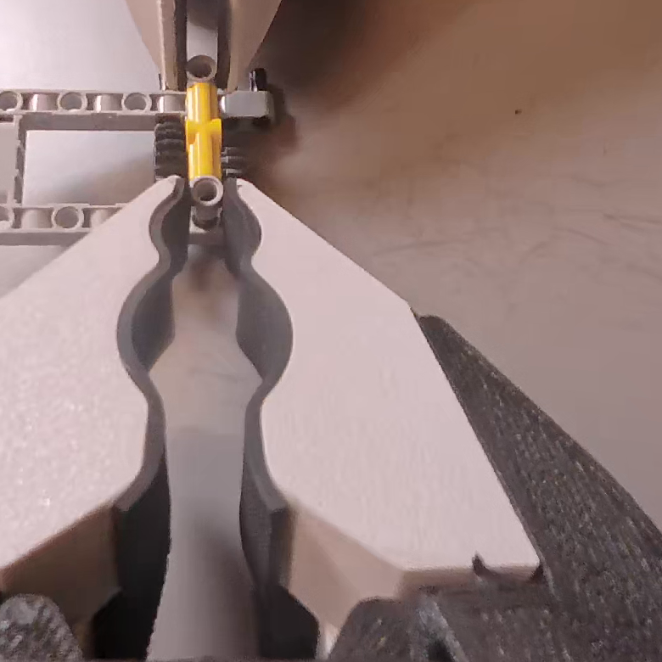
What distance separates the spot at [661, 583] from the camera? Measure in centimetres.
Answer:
Approximately 7.4 cm.
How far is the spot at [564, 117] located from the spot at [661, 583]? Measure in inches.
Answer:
Approximately 5.1 in.
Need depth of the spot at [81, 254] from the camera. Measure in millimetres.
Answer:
Approximately 101 mm.
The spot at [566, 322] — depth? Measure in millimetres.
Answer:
Approximately 163 mm.
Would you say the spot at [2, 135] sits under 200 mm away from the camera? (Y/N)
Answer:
Y.
